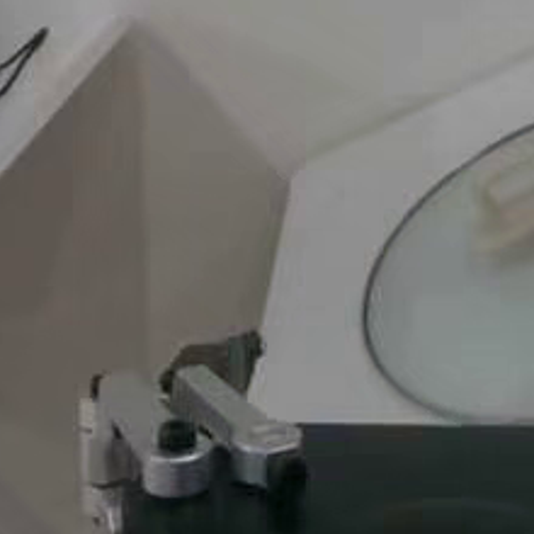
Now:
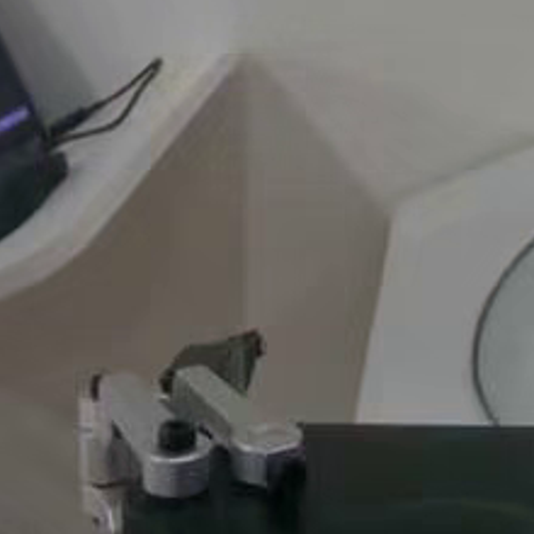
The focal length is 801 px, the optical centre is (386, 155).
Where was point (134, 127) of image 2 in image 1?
[19, 96]
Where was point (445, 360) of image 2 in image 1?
[337, 314]
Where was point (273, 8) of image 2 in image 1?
out of view
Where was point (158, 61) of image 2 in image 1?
[45, 31]
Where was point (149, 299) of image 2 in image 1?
[46, 275]
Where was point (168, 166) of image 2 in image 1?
[60, 138]
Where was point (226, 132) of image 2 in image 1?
[119, 102]
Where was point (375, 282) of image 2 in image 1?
[276, 247]
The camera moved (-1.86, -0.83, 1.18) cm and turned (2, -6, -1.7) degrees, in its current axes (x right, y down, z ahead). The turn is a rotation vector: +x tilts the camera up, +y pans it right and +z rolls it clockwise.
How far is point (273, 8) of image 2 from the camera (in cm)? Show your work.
Match in image 1: out of view, so can't triangulate
Depth by eye ≈ 70.3 cm
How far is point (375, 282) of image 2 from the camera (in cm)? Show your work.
Match in image 1: (276, 247)
Lens distortion: small
Without the rotation = (276, 247) rotated by (-2, 6, 1.7) degrees = (357, 272)
Shift in x = 357 - 375 = -18 px
Pixels from centre = 357 - 386 = -29 px
Depth = (focal length * move right - pixels from centre * move ahead) / shift = (801 * (-1.86) - (-29) * 1.18) / (-18) = (-1489.86 - (-34.22)) / (-18) = -1455.64 / (-18) = 80.9 cm
